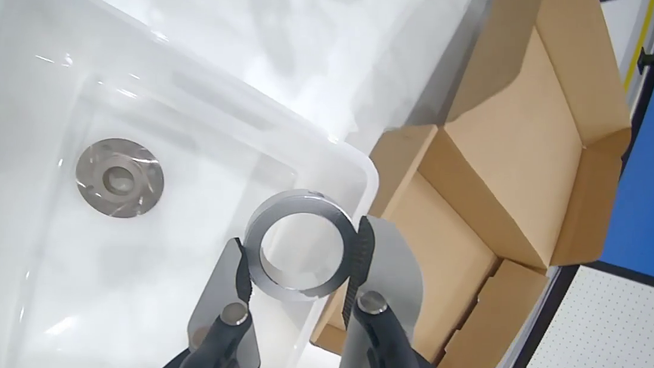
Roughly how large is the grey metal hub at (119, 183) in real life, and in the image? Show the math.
True span: about 5.6 cm
Edges: (119, 138), (119, 217)
Span in the image = 217 - 138 = 79 px
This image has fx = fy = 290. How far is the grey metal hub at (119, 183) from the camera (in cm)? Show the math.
Depth = focal length * true span / span in the image = 290 * 5.6 / 79 = 20.6 cm
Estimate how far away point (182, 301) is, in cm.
25.0
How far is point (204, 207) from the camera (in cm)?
23.7
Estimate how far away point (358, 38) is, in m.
0.251
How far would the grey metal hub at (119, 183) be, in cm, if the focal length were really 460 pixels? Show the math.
Depth = focal length * true span / span in the image = 460 * 5.6 / 79 = 32.6 cm
